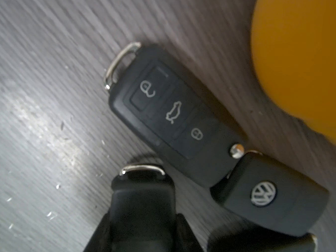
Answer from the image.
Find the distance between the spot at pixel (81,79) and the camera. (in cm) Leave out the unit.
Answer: 7.2
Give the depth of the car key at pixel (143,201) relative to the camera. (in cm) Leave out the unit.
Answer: 7.7
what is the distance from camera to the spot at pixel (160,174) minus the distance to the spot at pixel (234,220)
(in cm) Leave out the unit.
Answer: -2.2
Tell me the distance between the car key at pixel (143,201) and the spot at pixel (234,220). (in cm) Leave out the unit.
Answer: 6.2
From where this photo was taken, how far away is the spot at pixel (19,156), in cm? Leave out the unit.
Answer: 7.4
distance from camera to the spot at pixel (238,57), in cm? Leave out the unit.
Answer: 8.4
